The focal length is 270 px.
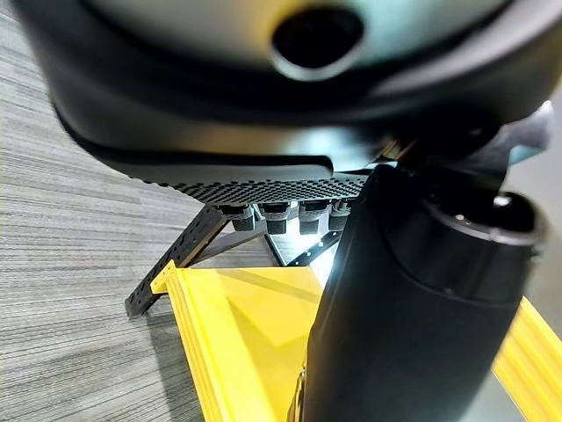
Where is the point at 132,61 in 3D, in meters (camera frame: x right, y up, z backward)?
(-0.027, 0.026, -0.044)

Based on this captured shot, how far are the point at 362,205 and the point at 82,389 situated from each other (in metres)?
0.781

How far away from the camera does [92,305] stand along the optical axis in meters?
0.684

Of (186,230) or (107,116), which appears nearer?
(107,116)

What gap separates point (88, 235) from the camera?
0.786 m

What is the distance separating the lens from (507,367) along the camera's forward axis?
228mm

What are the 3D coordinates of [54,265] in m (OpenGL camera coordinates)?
(-0.610, -0.113, -0.676)

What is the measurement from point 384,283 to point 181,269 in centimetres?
56.4

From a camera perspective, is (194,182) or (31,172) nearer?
(194,182)

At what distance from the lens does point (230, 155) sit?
0.062 meters

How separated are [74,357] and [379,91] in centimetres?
81.4

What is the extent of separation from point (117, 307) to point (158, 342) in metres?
0.147

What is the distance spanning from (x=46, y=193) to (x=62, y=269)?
25.1 cm

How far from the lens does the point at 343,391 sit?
0.081m

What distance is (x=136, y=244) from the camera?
87.8 cm

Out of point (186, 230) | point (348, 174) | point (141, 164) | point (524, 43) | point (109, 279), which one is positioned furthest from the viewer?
point (109, 279)

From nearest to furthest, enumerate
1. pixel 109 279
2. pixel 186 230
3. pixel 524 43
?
pixel 524 43 < pixel 186 230 < pixel 109 279

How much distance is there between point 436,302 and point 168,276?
59.6 centimetres

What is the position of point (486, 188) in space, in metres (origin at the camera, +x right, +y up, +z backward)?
(0.044, 0.007, -0.061)

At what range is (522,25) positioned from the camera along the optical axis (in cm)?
3.9

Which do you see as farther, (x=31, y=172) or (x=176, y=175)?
(x=31, y=172)

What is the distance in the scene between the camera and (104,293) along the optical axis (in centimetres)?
72.0

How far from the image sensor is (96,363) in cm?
61.6
